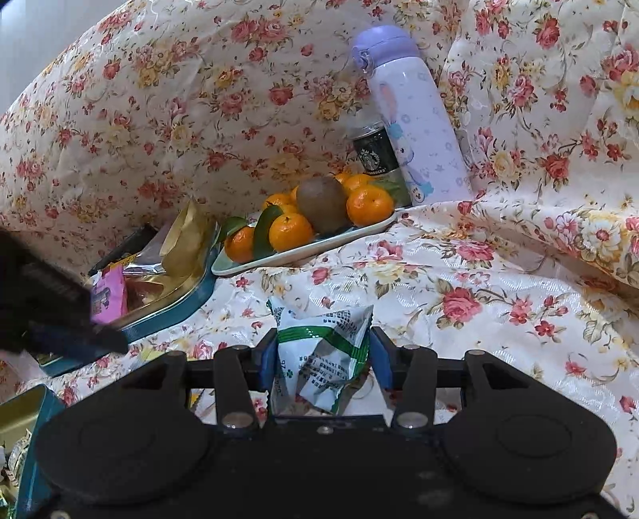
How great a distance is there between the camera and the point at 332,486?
3.9 cm

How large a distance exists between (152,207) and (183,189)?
0.059 metres

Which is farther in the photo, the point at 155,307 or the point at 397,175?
the point at 397,175

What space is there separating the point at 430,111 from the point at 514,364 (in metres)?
0.220

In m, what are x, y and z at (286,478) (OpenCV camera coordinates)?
(-0.007, 0.037, 0.041)

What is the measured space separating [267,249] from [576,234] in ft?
0.829

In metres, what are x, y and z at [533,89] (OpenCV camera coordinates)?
(0.153, -0.128, 0.153)

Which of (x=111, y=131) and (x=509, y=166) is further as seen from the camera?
(x=111, y=131)

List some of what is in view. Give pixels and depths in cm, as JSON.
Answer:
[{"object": "white-green snack packet", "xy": [324, 351], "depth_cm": 12.0}]

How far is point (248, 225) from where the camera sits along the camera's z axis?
0.295 m

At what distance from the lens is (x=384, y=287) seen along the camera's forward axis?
0.637ft

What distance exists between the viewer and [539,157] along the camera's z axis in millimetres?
175

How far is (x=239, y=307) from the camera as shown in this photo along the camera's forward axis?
0.781 feet

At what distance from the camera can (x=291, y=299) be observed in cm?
21.7

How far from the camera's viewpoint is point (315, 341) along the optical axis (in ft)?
0.388

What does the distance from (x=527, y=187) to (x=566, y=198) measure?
4.7cm

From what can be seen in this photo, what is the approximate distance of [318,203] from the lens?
0.920 feet

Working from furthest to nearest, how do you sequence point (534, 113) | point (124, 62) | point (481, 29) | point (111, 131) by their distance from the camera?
1. point (111, 131)
2. point (124, 62)
3. point (481, 29)
4. point (534, 113)
